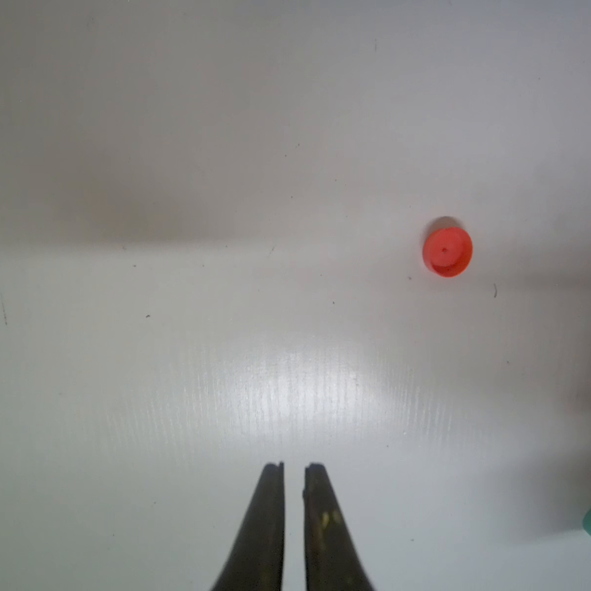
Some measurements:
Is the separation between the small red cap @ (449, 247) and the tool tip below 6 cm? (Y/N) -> N
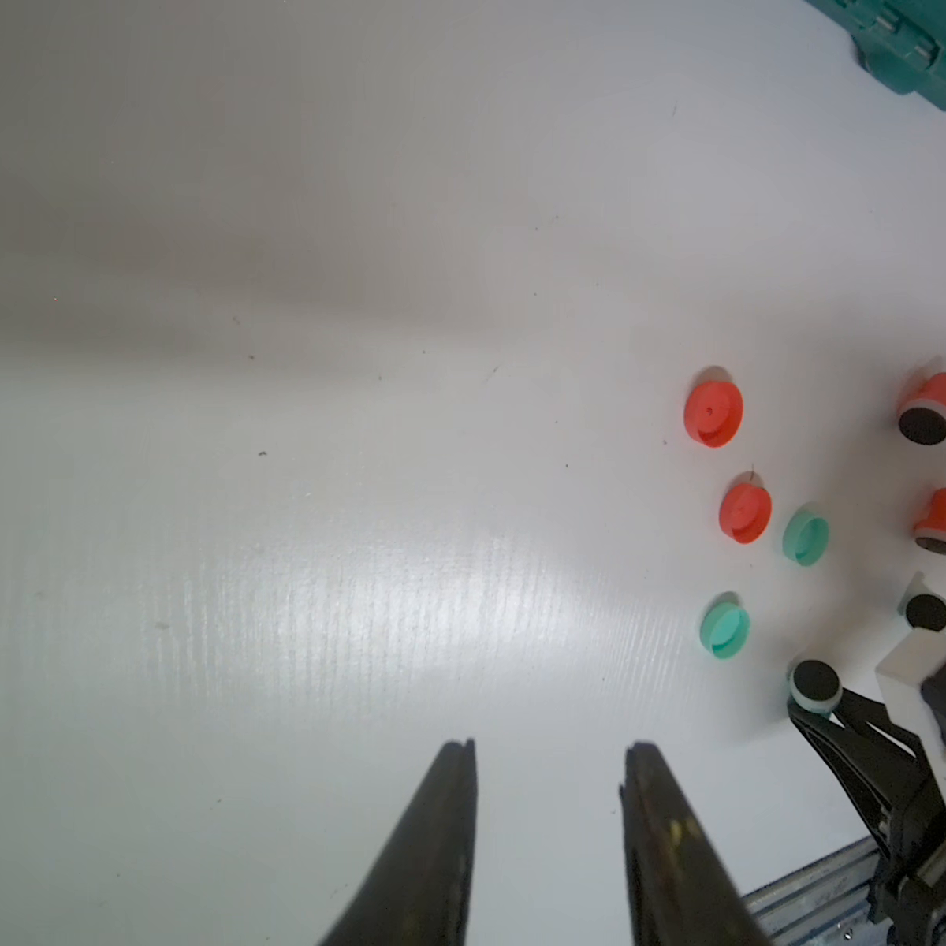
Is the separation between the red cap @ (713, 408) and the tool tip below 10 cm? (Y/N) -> N
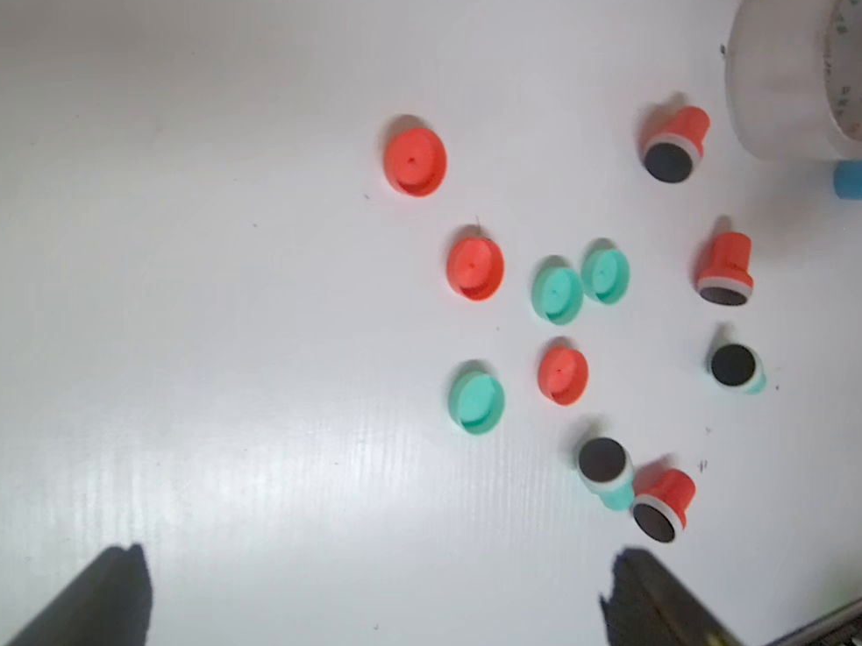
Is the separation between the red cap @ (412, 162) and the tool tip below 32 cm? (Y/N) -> Y
